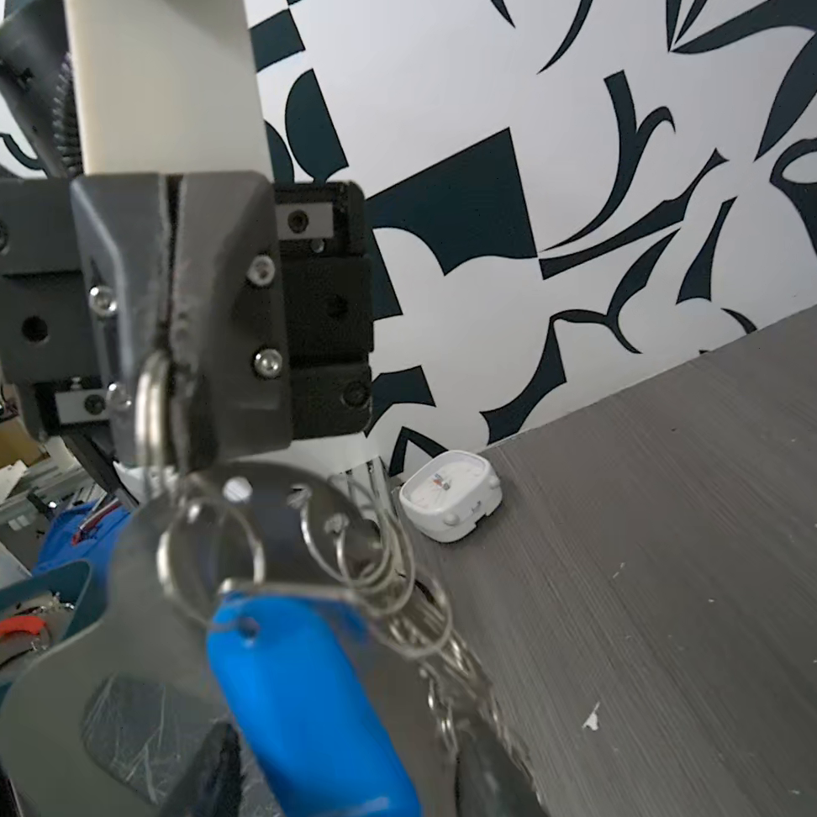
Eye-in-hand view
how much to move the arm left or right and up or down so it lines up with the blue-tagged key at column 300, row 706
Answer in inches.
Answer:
0.2 left and 0.9 up
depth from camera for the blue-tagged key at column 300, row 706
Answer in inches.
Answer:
2.9
